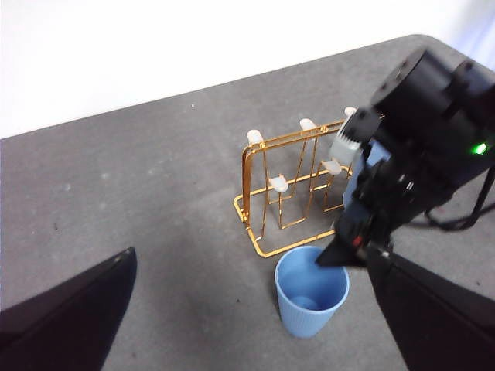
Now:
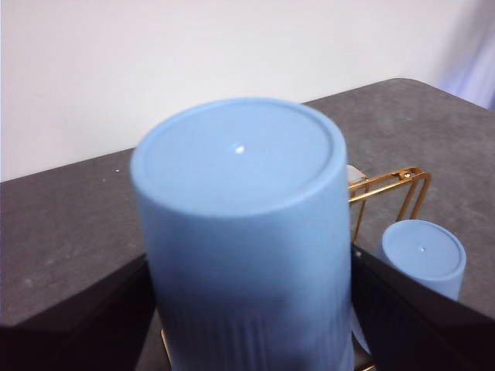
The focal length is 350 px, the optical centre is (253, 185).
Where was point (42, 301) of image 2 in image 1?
[159, 182]
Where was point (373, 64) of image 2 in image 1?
[395, 22]
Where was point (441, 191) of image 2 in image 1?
hidden
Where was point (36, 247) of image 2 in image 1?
[148, 152]
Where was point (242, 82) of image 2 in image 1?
[284, 37]
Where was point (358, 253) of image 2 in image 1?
on the gripper
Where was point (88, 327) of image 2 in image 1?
on the gripper
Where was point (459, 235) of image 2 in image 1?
hidden
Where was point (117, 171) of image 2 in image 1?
[191, 104]
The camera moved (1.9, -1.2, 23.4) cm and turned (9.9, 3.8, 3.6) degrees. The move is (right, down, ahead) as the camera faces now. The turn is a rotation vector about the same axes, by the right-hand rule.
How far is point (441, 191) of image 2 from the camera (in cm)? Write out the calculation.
Same point in image 1: hidden, so can't triangulate
Depth ≈ 54.5 cm
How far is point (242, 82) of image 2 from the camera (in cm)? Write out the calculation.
Same point in image 1: (284, 37)
Lens distortion: small
Corrected for the turn = (284, 37) rotated by (-9.9, -3.8, -3.6) degrees = (253, 104)
Parallax in y = 104 − 82 = 22 px
Pixels from centre = 104 − 185 = -81 px
Depth = (focal length × move down − pixels from centre × move ahead) ÷ parallax = (350 × (-1.2) − (-81) × 23.4) ÷ 22 = (-420 − (-1895.4)) ÷ 22 = 1475.4 ÷ 22 = 67.1 cm
